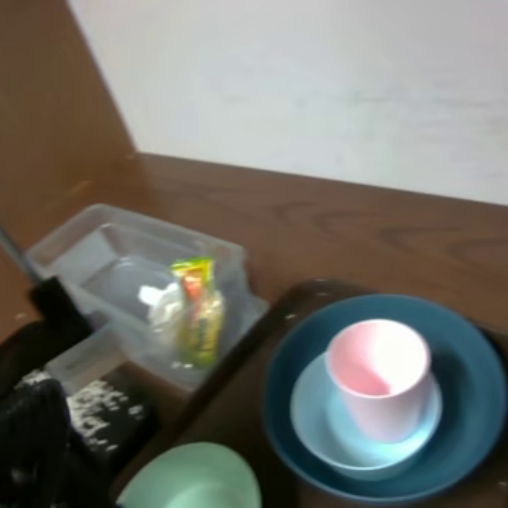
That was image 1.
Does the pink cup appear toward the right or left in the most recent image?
right
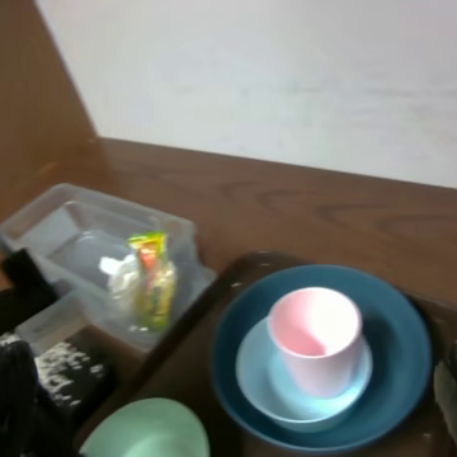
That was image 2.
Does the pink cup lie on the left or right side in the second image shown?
right
